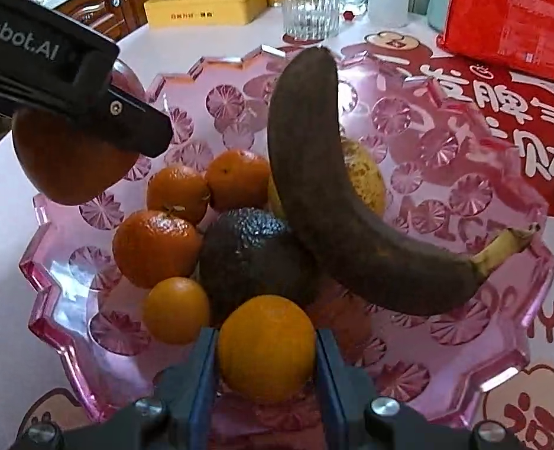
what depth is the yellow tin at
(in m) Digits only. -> 0.471
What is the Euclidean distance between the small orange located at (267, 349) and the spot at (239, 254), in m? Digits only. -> 0.062
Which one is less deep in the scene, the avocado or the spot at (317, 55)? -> spot at (317, 55)
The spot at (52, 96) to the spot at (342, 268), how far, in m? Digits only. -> 0.125
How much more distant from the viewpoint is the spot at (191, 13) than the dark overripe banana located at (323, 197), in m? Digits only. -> 0.336
